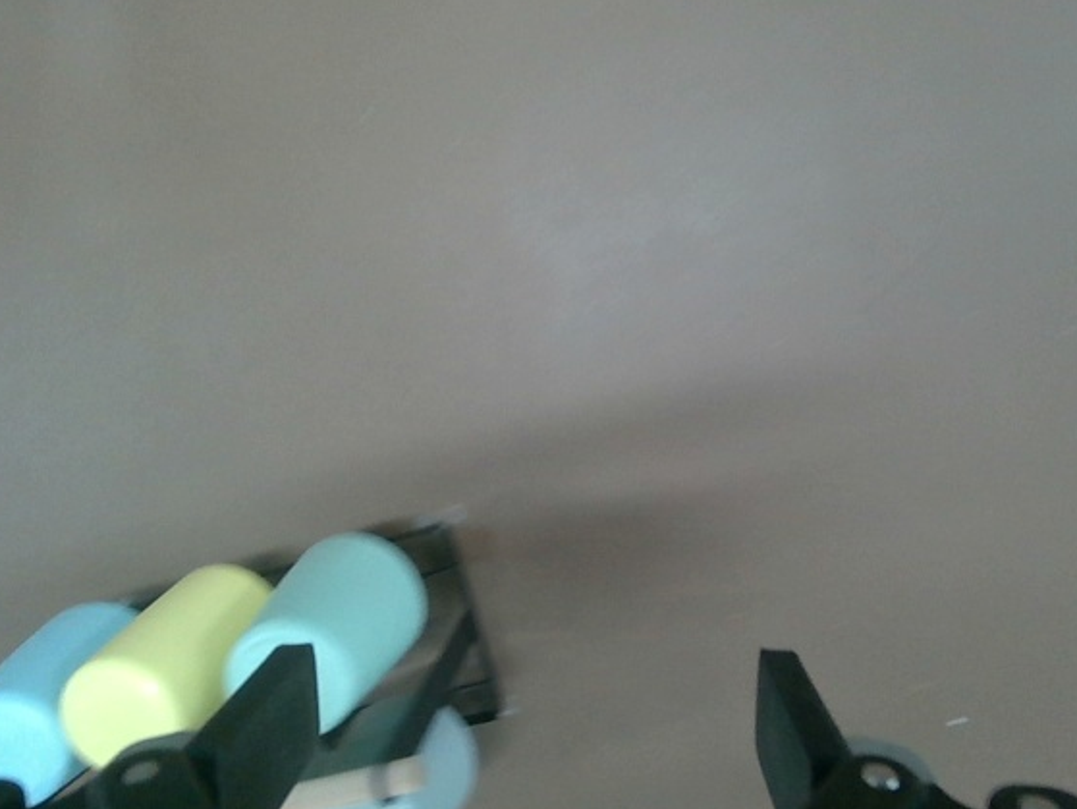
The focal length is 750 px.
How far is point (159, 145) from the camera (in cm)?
46.0
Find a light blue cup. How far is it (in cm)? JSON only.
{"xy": [352, 599], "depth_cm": 35.4}
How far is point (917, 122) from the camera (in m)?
0.441
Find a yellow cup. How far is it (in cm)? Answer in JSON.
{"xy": [151, 682], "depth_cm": 31.5}
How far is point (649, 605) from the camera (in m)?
0.478
